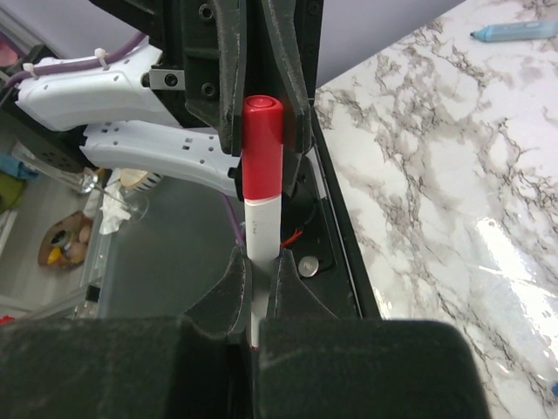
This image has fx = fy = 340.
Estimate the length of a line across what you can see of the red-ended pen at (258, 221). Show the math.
True size ≈ 1.2 cm
Edges: (246, 221), (280, 221)
Size in the image = 280 - 246 = 34 px
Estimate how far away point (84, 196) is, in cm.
252.8
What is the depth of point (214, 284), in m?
0.533
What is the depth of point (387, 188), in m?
0.454
